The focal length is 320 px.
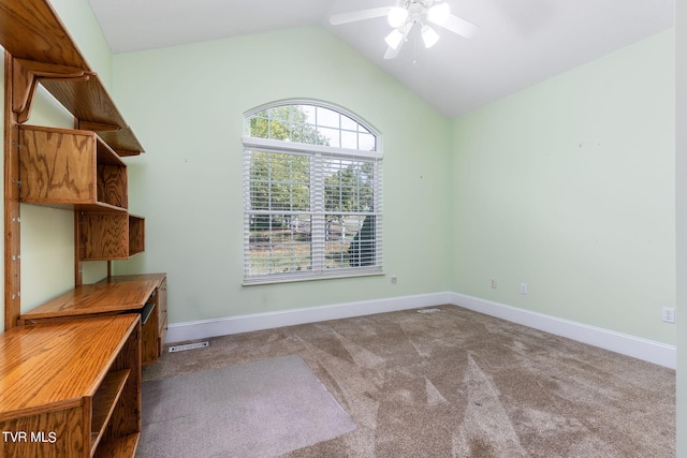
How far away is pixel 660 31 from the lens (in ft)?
8.53

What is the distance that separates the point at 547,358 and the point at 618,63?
2.75 meters

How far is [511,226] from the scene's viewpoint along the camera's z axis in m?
3.89

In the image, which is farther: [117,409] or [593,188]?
[593,188]

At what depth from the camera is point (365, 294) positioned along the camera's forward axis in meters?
4.21

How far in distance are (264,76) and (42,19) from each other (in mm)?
2600

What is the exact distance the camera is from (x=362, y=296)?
4.19 metres

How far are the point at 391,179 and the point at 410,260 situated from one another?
118cm

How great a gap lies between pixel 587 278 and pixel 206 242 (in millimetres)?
3923

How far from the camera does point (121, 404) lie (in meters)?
1.70

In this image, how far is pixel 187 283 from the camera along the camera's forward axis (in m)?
3.29

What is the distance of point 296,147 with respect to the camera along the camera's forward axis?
12.4 feet

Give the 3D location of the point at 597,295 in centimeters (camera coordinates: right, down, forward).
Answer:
(247, 65, 307)

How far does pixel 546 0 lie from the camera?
104 inches

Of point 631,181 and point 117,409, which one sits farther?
point 631,181

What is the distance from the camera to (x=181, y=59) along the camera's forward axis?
328 centimetres

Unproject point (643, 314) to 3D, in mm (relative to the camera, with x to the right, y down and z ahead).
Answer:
(2632, 753, 2766)

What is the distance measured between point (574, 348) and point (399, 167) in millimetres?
2826

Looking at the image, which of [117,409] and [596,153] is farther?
[596,153]

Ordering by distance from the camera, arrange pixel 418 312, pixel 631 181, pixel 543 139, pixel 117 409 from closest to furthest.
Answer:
1. pixel 117 409
2. pixel 631 181
3. pixel 543 139
4. pixel 418 312

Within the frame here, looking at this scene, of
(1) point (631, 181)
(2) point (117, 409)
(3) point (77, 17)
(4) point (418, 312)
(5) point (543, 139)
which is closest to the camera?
(2) point (117, 409)

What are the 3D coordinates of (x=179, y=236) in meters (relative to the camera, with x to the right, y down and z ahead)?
(-1.69, 0.08, 3.26)

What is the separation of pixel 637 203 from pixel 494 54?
6.54 ft
